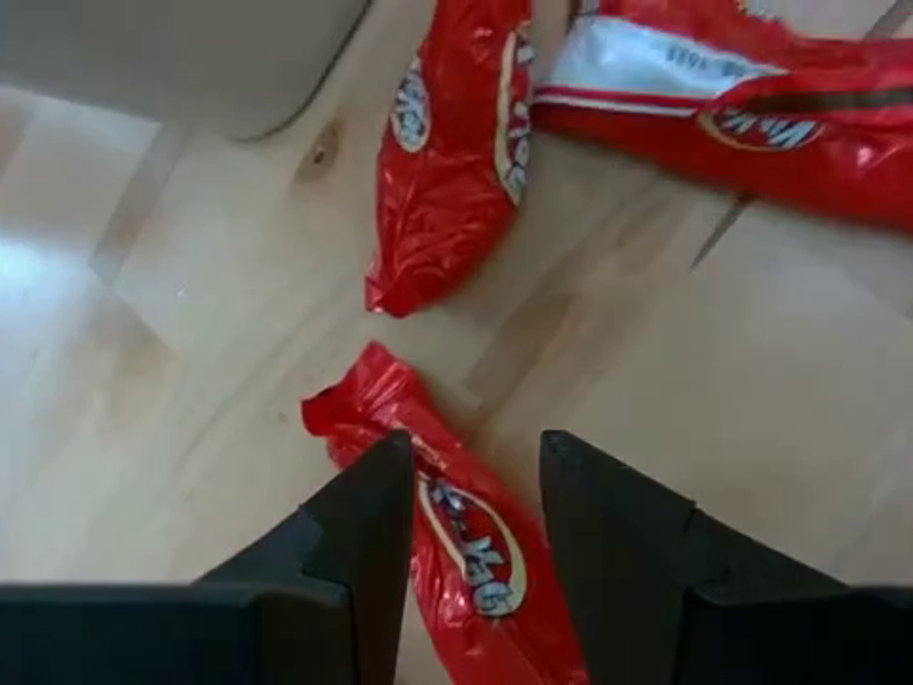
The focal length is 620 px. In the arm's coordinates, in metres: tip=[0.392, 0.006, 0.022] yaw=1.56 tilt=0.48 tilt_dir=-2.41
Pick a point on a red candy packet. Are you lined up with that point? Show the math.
Red candy packet: pixel (455, 524)
Where the gripper would land: (510, 434)
Gap right in the image ≈ -0.009 m
Gap up in the image ≈ -0.017 m
Image right, in the arm's axes = (cos(yaw), sin(yaw)) = (cos(1.56), sin(1.56)) = (0.011, 1.000)
Image up, in the arm's axes = (-sin(yaw), cos(yaw)) = (-1.000, 0.011)
Move = gap right * image right + gap up * image up = -0.009 * (0.011, 1.000) + (-0.017) * (-1.000, 0.011) = (0.017, -0.009) m
Target = tip + move = (0.392, 0.006) + (0.017, -0.009) = (0.409, -0.003) m
Length of the move = sqrt(0.017^2 + (-0.009)^2) = 0.019 m
Lined up (within 0.02 m)? 0.019 < 0.02, so yes
